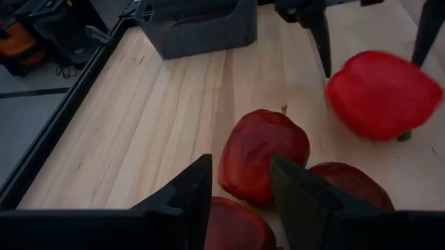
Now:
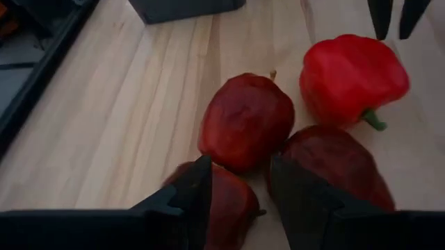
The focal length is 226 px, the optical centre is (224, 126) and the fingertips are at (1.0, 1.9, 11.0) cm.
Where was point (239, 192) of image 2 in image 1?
[256, 228]
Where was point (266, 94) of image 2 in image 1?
[282, 130]
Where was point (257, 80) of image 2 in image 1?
[272, 116]
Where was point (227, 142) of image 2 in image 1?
[247, 178]
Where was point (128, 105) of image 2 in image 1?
[146, 137]
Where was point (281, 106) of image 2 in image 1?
[297, 140]
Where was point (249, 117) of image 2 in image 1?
[268, 153]
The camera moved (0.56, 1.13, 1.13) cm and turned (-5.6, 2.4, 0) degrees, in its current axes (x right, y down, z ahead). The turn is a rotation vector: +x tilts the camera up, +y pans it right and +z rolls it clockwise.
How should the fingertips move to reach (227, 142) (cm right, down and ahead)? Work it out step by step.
Match in image 1: (247, 178)
Lens distortion: small
Corrected for the turn = (247, 178) rotated by (5.6, -2.4, 0) degrees = (237, 155)
Disparity in y = 155 − 142 = 13 px
Pixels from centre = 155 − 126 = 29 px
Depth = (focal length × move down − pixels from centre × move ahead) ÷ disparity = (226 × 1.13 − 29 × 1.13) ÷ 13 = (255.38 − 32.77) ÷ 13 = 222.61 ÷ 13 = 17.1 cm
Right of the camera = (x − centre x) × depth ÷ focal length = (227 − 224) × 17.1 ÷ 226 = 0.2 cm
Down from the camera = (y − centre y) × depth ÷ focal length = (142 − 126) × 17.1 ÷ 226 = 1.2 cm
From the fingertips = (right, down, depth) − fingertips = (0.2, 1.2, 17.1) − (1.0, 1.9, 11.0) = (-0.8, -0.7, 6.1) cm
Between the fingers? no
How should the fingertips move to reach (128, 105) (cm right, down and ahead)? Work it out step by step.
Match in image 1: (146, 137)
Lens distortion: small, but the parallax is too slight for a reliable depth
Depth by eye ≈ 29.1 cm
Right of the camera = (x − centre x) × depth ÷ focal length = (128 − 224) × 29.1 ÷ 226 = -12.4 cm
Down from the camera = (y − centre y) × depth ÷ focal length = (105 − 126) × 29.1 ÷ 226 = -2.7 cm
From the fingertips = (right, down, depth) − fingertips = (-12.4, -2.7, 29.1) − (1.0, 1.9, 11.0) = (-13.4, -4.6, 18.1) cm
Between the fingers? no
